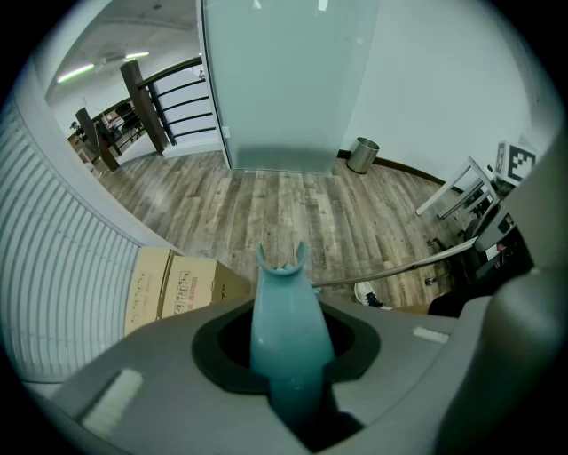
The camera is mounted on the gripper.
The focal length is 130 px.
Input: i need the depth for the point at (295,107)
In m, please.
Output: 0.666
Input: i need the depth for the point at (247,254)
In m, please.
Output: 0.737
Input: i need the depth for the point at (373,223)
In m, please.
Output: 0.890
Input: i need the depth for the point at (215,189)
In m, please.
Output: 0.974
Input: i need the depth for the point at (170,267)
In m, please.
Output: 0.254
